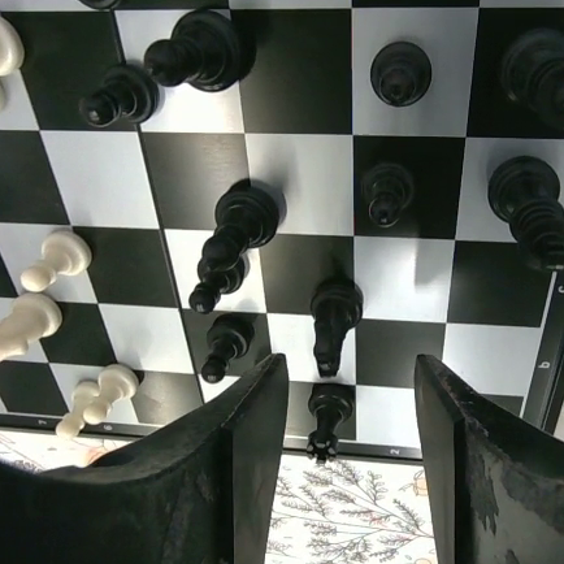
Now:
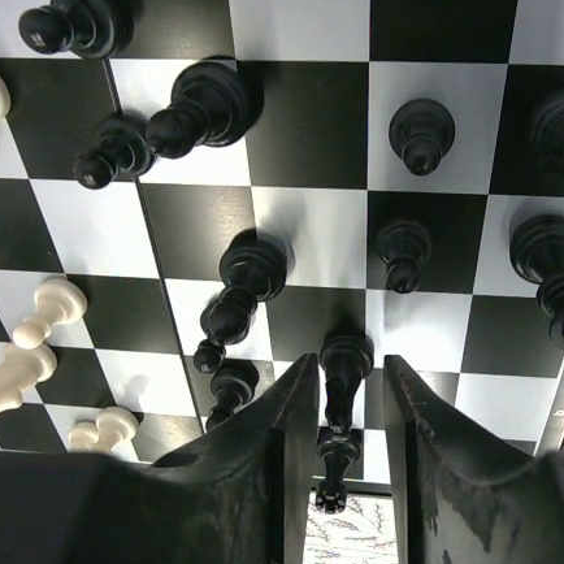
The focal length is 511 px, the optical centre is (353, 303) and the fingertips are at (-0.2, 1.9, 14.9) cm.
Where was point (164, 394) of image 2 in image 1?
[163, 351]
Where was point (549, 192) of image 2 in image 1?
[523, 134]
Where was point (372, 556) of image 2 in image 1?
[368, 532]
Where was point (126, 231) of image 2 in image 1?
[129, 182]
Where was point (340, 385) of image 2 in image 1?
[330, 330]
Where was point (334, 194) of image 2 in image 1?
[322, 140]
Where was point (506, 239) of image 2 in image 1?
[484, 183]
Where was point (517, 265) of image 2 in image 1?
[495, 205]
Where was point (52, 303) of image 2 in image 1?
[58, 252]
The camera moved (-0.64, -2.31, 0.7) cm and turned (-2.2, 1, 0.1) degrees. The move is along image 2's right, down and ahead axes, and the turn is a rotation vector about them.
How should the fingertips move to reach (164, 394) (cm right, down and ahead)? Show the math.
Same point in image 1: (163, 351)
Lens distortion: small
Without the rotation = (163, 351) rotated by (2.2, -1, -0.1) degrees = (153, 332)
Parallax in y = 332 - 394 = -62 px
Pixels from centre = 332 - 303 = 29 px
Depth = (focal length * move down - pixels from centre * move ahead) / parallax = (511 * (-2.31) - 29 * 0.7) / (-62) = (-1180.41 - 20.3) / (-62) = -1200.71 / (-62) = 19.4 cm
Right of the camera = (x - centre x) * depth / focal length = (164 - 353) * 19.4 / 511 = -7.2 cm
Down from the camera = (y - centre y) * depth / focal length = (394 - 303) * 19.4 / 511 = 3.5 cm
Offset = (right, down, depth) - fingertips = (-7.2, 3.5, 19.4) - (-0.2, 1.9, 14.9) = (-7.0, 1.6, 4.5) cm
Between the fingers? no
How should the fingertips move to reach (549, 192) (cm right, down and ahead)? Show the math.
Same point in image 1: (523, 134)
Lens distortion: small
Without the rotation = (523, 134) rotated by (2.2, -1, -0.1) degrees = (515, 113)
Parallax in y = 113 - 192 = -79 px
Pixels from centre = 113 - 303 = -190 px
Depth = (focal length * move down - pixels from centre * move ahead) / parallax = (511 * (-2.31) - (-190) * 0.7) / (-79) = (-1180.41 - (-133)) / (-79) = -1047.41 / (-79) = 13.3 cm
Right of the camera = (x - centre x) * depth / focal length = (549 - 353) * 13.3 / 511 = 5.1 cm
Down from the camera = (y - centre y) * depth / focal length = (192 - 303) * 13.3 / 511 = -2.9 cm
Offset = (right, down, depth) - fingertips = (5.1, -2.9, 13.3) - (-0.2, 1.9, 14.9) = (5.3, -4.8, -1.6) cm
Between the fingers? no
